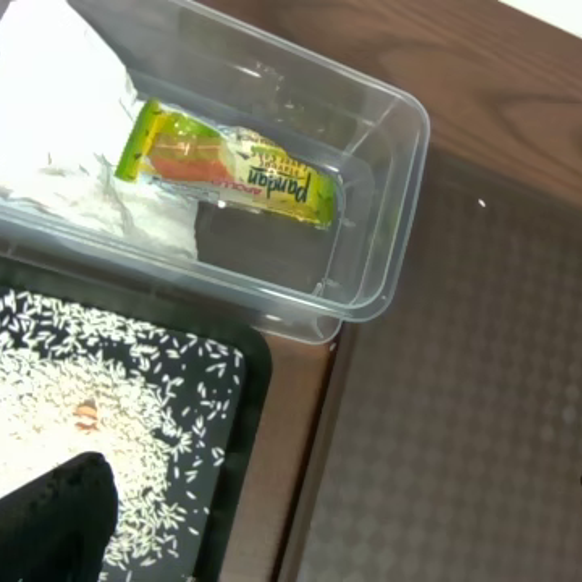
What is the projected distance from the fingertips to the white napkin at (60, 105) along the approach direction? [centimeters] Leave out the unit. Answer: 24.5
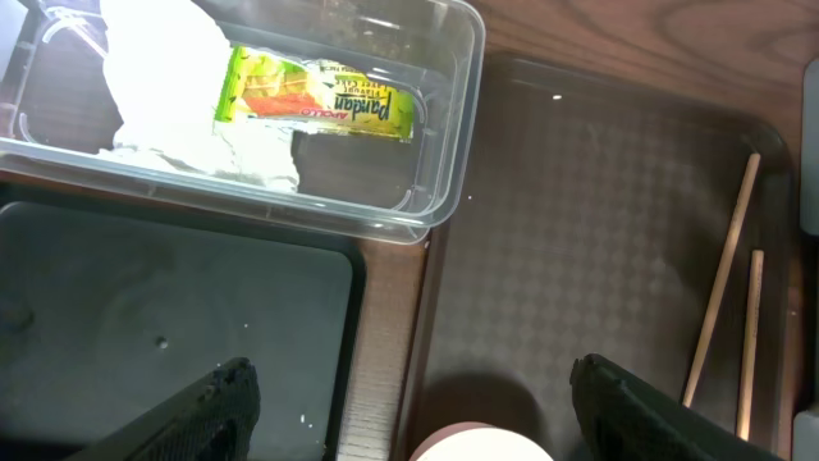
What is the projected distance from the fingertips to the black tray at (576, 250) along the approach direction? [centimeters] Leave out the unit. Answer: 22.6
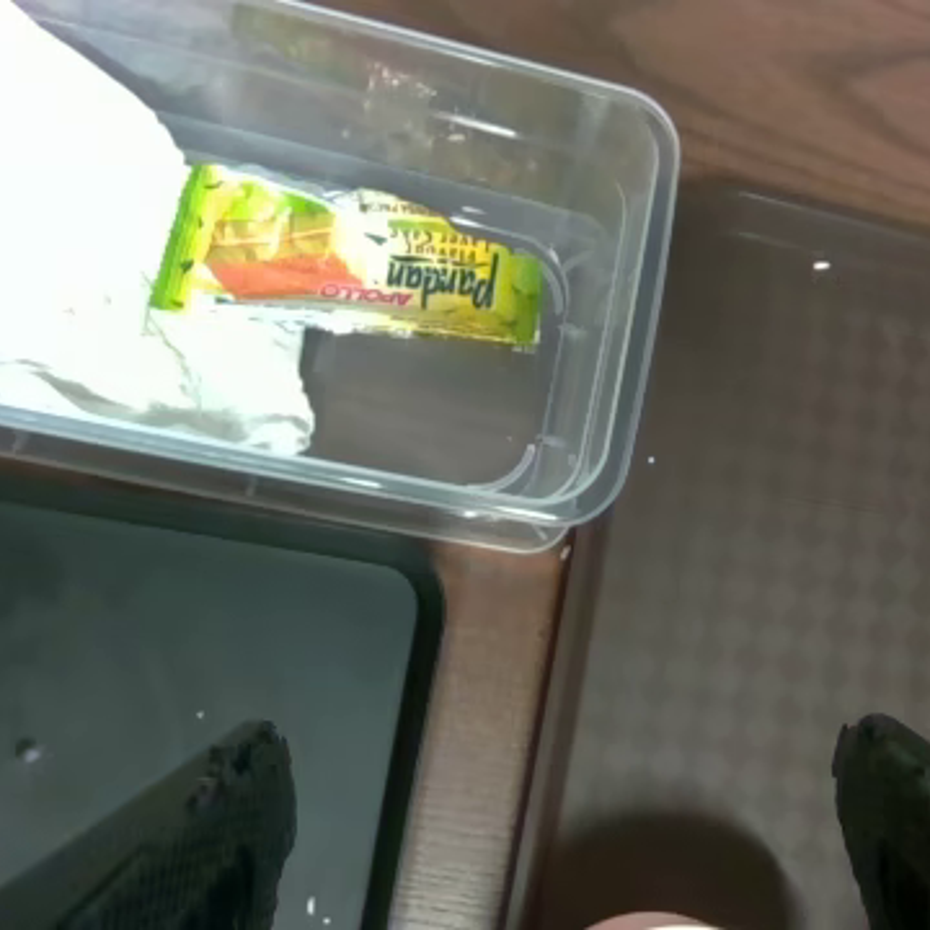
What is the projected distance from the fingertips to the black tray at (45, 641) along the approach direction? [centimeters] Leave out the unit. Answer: 16.9
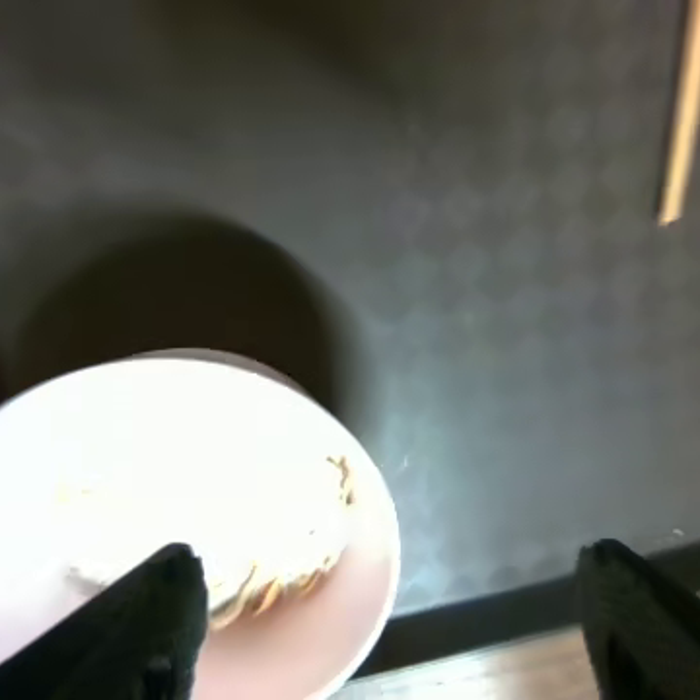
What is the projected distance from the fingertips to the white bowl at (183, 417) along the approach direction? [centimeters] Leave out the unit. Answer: 9.3
